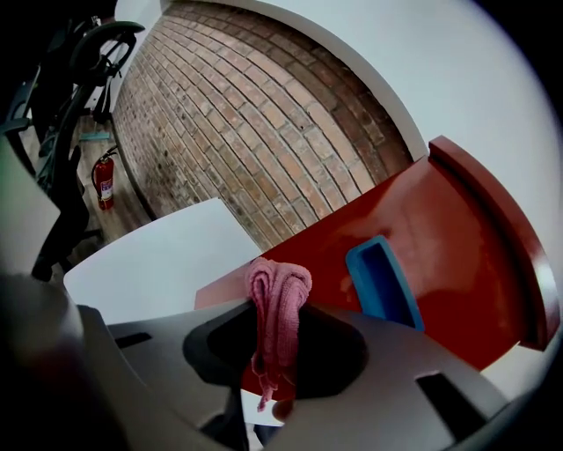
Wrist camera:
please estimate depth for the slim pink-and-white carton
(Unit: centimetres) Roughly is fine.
No slim pink-and-white carton in view, so I can't say.
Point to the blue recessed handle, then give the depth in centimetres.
383,283, 7 centimetres
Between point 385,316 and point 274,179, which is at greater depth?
Point 274,179, it's more distant.
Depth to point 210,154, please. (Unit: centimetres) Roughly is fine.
Depth: 49 centimetres.
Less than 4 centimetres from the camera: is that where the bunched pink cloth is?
no
